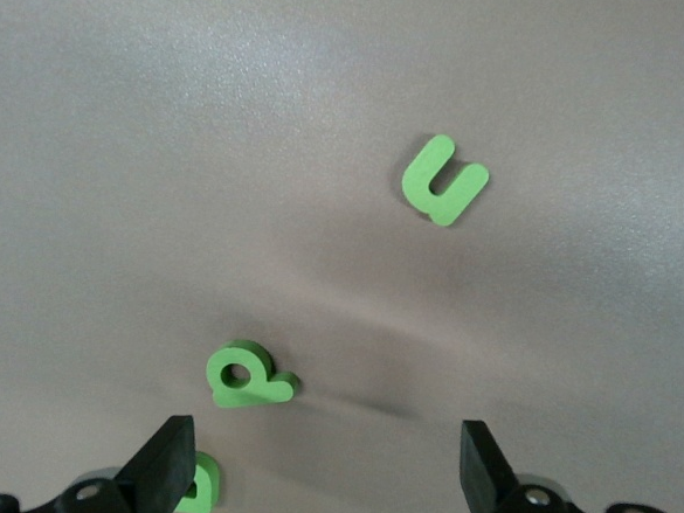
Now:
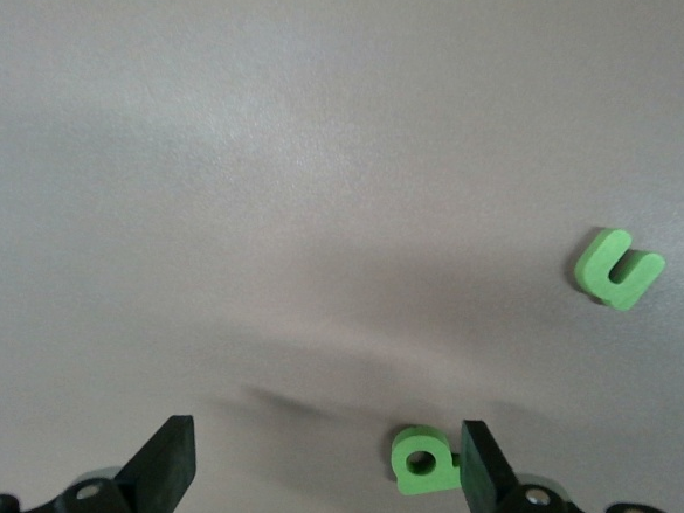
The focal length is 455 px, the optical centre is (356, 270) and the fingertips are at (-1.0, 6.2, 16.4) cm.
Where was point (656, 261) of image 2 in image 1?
[480, 172]
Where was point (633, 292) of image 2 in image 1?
[454, 206]
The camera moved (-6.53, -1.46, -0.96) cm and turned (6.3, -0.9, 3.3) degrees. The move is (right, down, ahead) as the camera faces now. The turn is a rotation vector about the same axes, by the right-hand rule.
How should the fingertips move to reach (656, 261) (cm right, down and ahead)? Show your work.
In image 1: (480, 172)
Lens distortion: small
Corrected for the turn = (480, 172) rotated by (-6.3, 0.9, -3.3) degrees = (481, 216)
Parallax in x = 481 - 656 = -175 px
Pixels from centre = 481 - 356 = 125 px
Depth = (focal length * move right - pixels from centre * move ahead) / parallax = (455 * (-6.53) - 125 * (-0.96)) / (-175) = (-2971.15 - (-120)) / (-175) = -2851.15 / (-175) = 16.3 cm
Right of the camera ≈ 10.9 cm
Down from the camera ≈ -0.3 cm
From the fingertips = (right, down, depth) - fingertips = (10.9, -0.3, 16.3) - (-1.0, 6.2, 16.4) = (11.9, -6.5, -0.1) cm
Is that point where the fingertips would close? no
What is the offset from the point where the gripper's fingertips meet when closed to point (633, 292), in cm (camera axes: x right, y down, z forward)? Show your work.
In image 1: (454, 206)
Lens distortion: small
Corrected for the turn = (454, 206) rotated by (-6.3, 0.9, -3.3) degrees = (458, 251)
Parallax in x = 458 - 633 = -175 px
Pixels from centre = 458 - 356 = 102 px
Depth = (focal length * move right - pixels from centre * move ahead) / parallax = (455 * (-6.53) - 102 * (-0.96)) / (-175) = (-2971.15 - (-97.92)) / (-175) = -2873.23 / (-175) = 16.4 cm
Right of the camera = (x - centre x) * depth / focal length = (633 - 356) * 16.4 / 455 = 10.0 cm
Down from the camera = (y - centre y) * depth / focal length = (292 - 270) * 16.4 / 455 = 0.8 cm
From the fingertips = (right, down, depth) - fingertips = (10.0, 0.8, 16.4) - (-1.0, 6.2, 16.4) = (11.0, -5.4, 0.0) cm
Is that point where the fingertips would close? no
